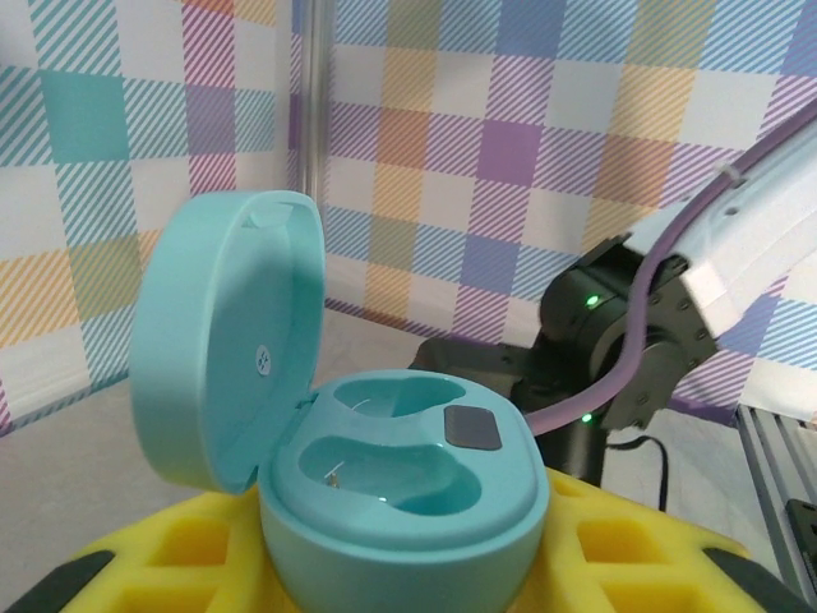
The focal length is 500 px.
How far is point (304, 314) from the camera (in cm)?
10.0
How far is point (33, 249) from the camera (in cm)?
50.5
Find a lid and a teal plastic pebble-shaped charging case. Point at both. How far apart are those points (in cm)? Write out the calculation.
Lid: pixel (225, 341), depth ≈ 7.2 cm
Teal plastic pebble-shaped charging case: pixel (401, 479), depth ≈ 7.3 cm
Offset in the image plane ≈ 3.2 cm
Depth offset = 7.3 - 7.2 = 0.1 cm
Distance = √(offset in the image plane² + depth offset²) = √(3.2² + 0.1²) = 3.2 cm
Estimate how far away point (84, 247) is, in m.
0.554
